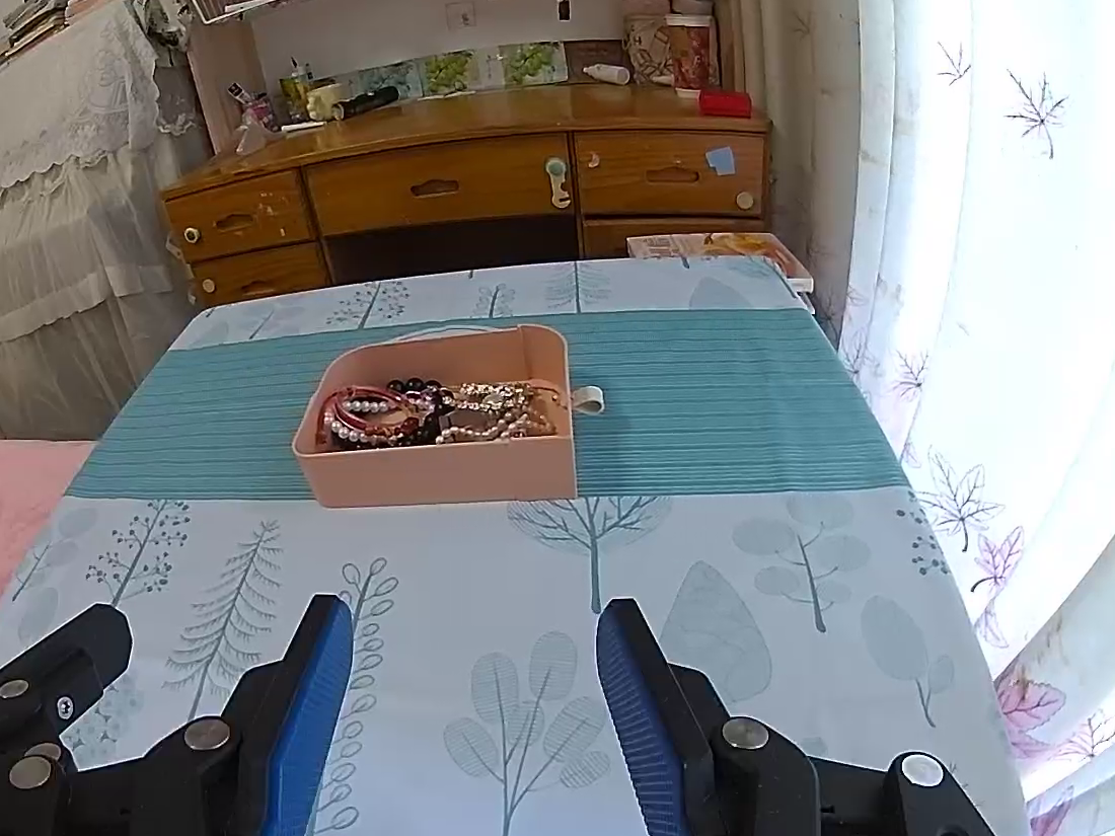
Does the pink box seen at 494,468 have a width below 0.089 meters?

No

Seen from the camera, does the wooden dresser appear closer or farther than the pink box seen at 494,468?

Farther

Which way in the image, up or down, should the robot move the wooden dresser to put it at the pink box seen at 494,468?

Down

